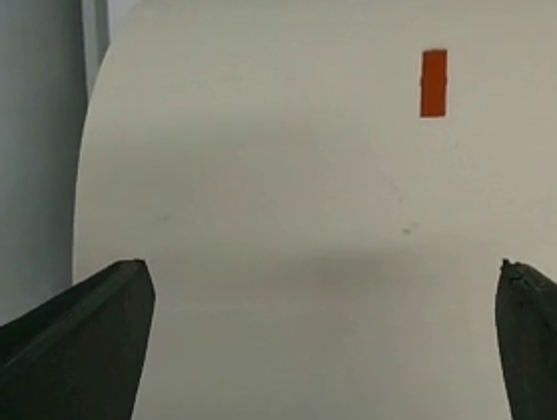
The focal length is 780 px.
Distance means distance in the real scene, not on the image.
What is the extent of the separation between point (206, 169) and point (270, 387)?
0.210 feet

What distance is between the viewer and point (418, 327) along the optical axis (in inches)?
8.11

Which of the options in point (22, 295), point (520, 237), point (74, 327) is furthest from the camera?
point (22, 295)

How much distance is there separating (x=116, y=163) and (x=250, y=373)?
0.073 metres

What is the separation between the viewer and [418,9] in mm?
230

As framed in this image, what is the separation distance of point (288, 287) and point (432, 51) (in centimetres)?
7.8

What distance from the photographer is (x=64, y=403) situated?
113 millimetres

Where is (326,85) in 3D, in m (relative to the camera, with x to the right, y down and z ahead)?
(0.014, -0.036, 0.224)

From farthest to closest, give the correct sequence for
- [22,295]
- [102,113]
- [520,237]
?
[22,295] > [102,113] > [520,237]

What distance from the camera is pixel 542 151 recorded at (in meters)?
0.198

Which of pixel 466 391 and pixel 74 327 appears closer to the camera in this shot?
pixel 74 327

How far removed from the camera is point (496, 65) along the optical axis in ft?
0.690

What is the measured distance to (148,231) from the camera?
9.10 inches

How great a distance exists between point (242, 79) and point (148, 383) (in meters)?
0.093

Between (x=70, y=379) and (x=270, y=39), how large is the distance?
0.148m

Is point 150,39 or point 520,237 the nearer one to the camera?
point 520,237

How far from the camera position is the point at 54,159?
0.578m

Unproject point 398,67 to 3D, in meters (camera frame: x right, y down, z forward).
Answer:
(0.034, -0.041, 0.219)

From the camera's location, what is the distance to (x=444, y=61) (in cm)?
21.5

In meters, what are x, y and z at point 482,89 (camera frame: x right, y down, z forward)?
(0.056, -0.033, 0.208)

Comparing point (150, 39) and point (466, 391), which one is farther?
point (150, 39)

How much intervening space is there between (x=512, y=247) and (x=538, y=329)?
86 millimetres

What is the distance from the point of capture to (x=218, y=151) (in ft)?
0.749
